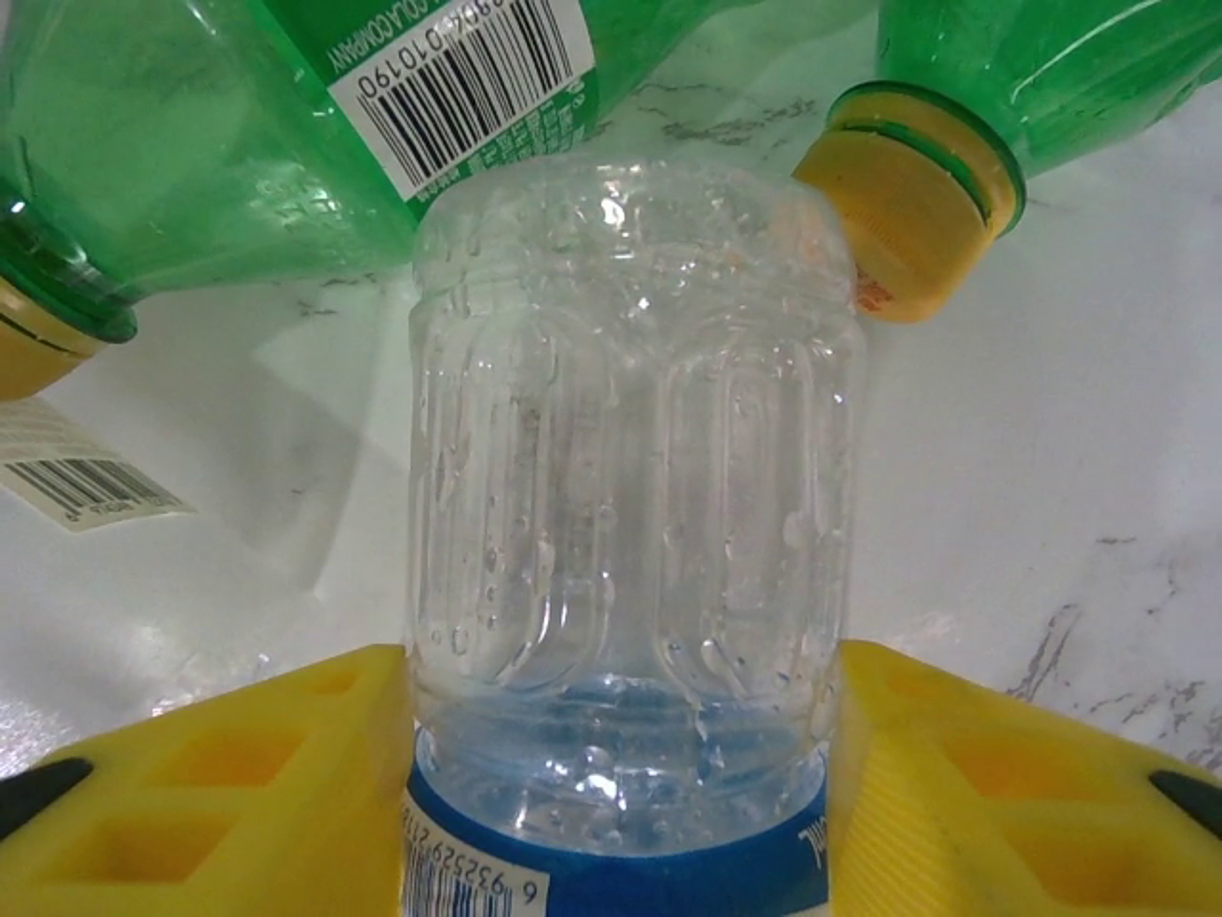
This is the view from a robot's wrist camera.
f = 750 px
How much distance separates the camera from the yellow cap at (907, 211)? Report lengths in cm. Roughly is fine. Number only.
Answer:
10
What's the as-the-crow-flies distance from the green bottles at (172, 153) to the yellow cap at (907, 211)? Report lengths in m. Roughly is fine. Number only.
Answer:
0.09
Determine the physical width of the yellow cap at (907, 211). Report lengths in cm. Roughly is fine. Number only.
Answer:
3
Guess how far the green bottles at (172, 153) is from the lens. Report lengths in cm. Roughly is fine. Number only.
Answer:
8
